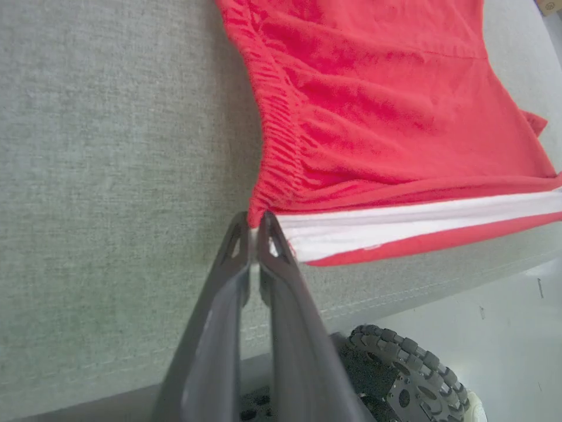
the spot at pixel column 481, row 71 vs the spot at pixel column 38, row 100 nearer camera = spot at pixel column 38, row 100
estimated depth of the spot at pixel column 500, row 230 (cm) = 22.0
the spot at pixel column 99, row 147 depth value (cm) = 9.8
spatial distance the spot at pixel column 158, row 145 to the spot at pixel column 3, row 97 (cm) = 5.3
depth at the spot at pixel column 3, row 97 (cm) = 8.1
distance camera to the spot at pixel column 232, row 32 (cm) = 12.5
